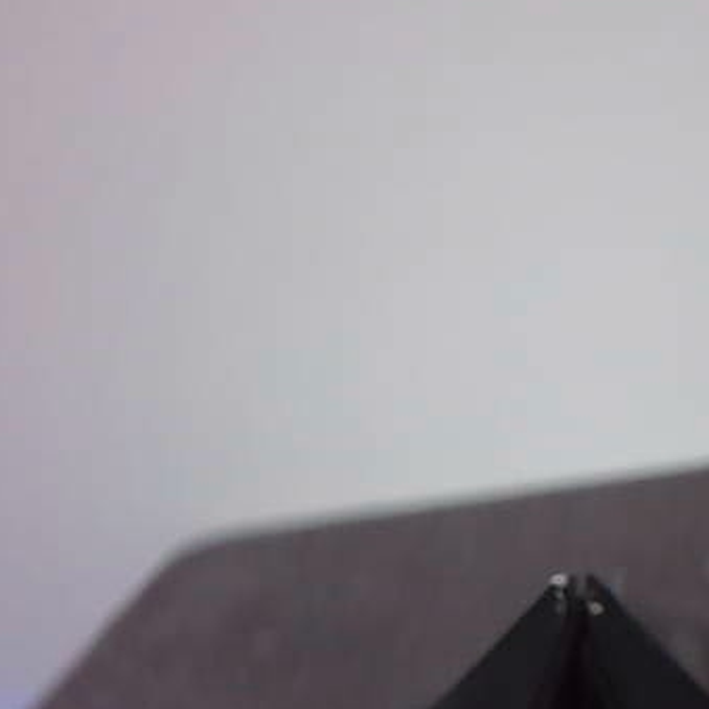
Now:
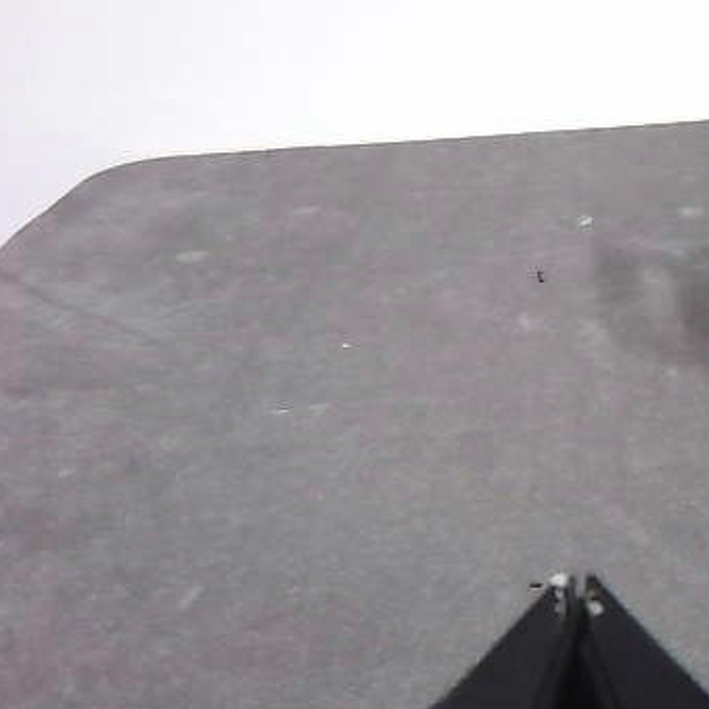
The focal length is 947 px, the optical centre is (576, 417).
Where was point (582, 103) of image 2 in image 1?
[608, 457]
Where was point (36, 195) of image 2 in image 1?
[121, 569]
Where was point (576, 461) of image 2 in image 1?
out of view
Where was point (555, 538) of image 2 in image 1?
out of view
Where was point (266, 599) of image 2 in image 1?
out of view
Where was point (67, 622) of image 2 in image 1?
out of view
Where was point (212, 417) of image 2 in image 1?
out of view
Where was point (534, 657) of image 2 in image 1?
on the gripper
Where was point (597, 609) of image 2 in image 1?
on the gripper
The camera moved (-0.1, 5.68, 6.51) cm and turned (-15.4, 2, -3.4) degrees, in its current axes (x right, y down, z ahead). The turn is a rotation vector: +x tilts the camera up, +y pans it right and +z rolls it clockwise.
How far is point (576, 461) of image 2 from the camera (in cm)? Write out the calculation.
Match in image 1: out of view, so can't triangulate
Depth by eye ≈ 36.3 cm
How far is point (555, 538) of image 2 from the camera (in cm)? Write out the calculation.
Match in image 1: out of view, so can't triangulate
Depth by eye ≈ 32.7 cm
